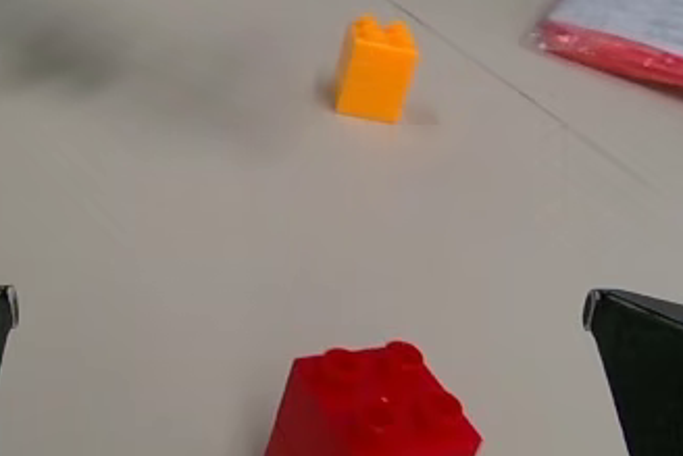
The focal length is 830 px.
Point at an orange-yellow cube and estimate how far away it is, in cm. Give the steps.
Pixel: (382, 57)
Endpoints: (367, 117), (385, 29)
Size in pixels = √((385 − 367)² + (117 − 29)²) = 90 px
Physical size ≈ 4.2 cm
Distance = focal length × physical size ÷ size in pixels = 830 × 4.2 ÷ 90 = 38.7 cm
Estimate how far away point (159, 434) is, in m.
0.201
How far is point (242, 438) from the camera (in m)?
0.206
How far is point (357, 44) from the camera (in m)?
0.375
